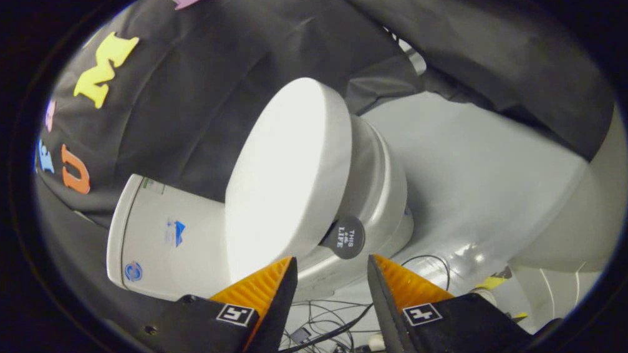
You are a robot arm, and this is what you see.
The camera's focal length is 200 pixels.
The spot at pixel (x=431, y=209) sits 516 millimetres from the camera.
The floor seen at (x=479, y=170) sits 447 millimetres from the camera.
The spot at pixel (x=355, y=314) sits 515 millimetres from the camera.
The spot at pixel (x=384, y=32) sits 612 millimetres from the camera.
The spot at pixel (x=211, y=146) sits 947 millimetres from the camera.
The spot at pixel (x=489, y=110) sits 459 millimetres from the camera.
